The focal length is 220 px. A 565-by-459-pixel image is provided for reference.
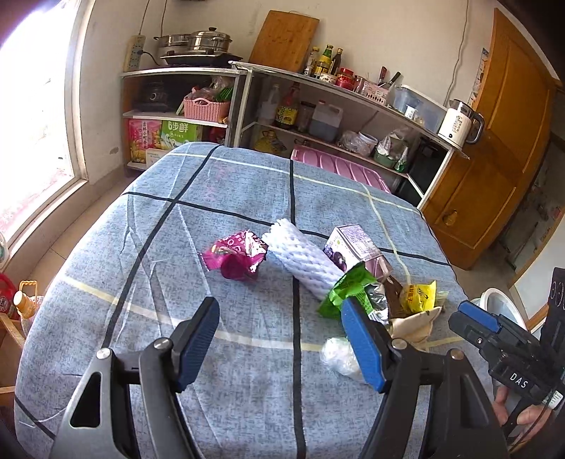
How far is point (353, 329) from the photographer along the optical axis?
93 millimetres

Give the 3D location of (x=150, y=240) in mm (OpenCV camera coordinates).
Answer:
(-138, -3, 204)

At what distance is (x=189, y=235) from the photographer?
0.744 ft

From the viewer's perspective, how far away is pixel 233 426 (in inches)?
4.27

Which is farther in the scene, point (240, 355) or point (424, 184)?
point (424, 184)

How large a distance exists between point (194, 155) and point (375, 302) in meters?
0.384

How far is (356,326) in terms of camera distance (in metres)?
0.092

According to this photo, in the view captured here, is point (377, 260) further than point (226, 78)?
No

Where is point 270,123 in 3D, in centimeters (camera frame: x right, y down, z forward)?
(-5.0, -67.1, 108.4)

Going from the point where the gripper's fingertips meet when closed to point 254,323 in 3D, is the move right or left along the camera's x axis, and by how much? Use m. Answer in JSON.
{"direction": "left", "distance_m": 0.021}

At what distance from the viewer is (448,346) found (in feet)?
0.640

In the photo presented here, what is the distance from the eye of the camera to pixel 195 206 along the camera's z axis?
265 mm

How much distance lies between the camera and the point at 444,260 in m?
0.334

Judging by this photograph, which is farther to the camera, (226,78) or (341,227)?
(226,78)

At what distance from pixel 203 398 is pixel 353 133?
1.280 meters

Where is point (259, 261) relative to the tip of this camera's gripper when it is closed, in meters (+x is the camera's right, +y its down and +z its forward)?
(-0.016, -0.020, 0.046)

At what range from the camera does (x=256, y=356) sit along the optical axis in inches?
6.24

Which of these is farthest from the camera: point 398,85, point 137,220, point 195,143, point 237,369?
point 398,85

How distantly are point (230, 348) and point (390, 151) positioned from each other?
1.276 meters

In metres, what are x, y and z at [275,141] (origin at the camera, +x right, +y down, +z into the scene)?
(-0.021, -0.601, 1.193)

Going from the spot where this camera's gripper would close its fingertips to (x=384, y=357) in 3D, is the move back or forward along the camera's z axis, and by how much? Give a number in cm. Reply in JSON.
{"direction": "back", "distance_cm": 6.5}

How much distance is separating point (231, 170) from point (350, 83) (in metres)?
1.028

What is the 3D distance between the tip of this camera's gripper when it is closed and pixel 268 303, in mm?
70

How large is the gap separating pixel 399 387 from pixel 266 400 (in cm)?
12.0

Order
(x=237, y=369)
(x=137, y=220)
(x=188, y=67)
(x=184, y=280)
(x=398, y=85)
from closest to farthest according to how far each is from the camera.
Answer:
(x=237, y=369) < (x=184, y=280) < (x=137, y=220) < (x=188, y=67) < (x=398, y=85)

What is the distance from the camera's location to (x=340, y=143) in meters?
1.108

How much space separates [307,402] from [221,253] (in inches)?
5.53
